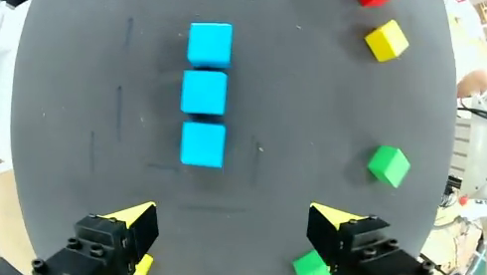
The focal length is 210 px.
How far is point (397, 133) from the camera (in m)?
0.18
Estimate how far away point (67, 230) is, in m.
0.18
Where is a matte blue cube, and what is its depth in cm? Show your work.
Location: (204, 139)
Edges: (181, 143), (223, 146)
Apparent size = √((223 - 181)² + (146 - 143)²) = 42 px
Actual size ≈ 3.1 cm
Distance = focal length · actual size / apparent size = 210 · 3.1 / 42 = 15.5 cm
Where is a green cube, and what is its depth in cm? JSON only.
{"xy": [389, 164], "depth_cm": 15.6}
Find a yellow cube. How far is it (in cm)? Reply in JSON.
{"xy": [387, 41], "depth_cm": 14.6}
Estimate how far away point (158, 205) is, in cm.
18.4
